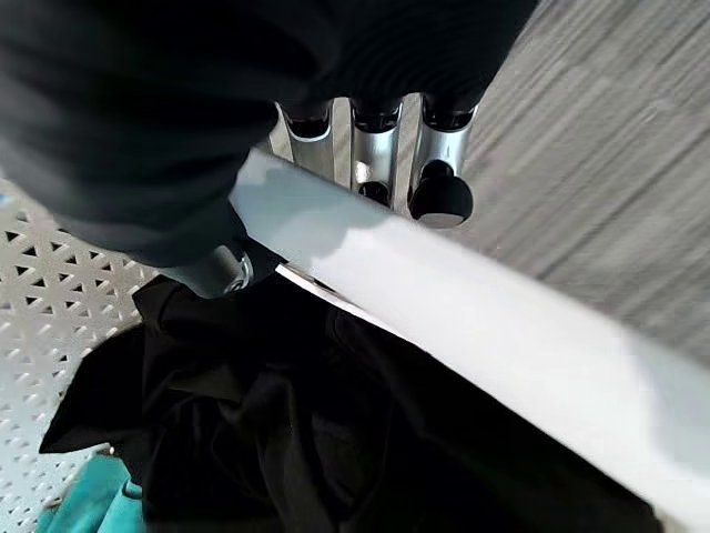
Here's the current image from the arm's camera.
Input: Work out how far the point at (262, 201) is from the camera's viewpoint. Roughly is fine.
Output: About 4 inches.
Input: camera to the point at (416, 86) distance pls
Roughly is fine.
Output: About 3 inches.
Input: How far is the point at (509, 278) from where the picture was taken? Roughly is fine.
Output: About 3 inches.
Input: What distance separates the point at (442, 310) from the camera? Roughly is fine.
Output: About 3 inches.
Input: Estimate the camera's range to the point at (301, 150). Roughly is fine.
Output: About 5 inches.
